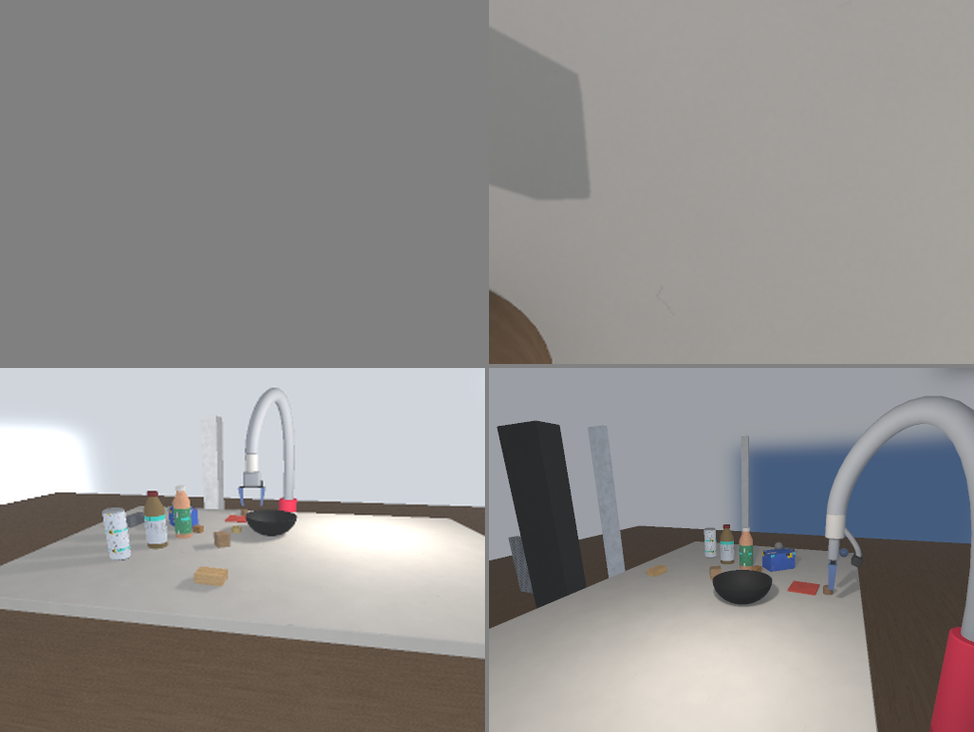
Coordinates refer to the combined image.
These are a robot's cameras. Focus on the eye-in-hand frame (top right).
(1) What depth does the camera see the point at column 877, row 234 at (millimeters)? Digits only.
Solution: 121
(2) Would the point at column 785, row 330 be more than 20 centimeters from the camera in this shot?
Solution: No
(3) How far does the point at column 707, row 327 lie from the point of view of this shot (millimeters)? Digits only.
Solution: 124
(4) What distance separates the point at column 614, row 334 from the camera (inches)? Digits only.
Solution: 4.9
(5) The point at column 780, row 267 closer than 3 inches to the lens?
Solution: No
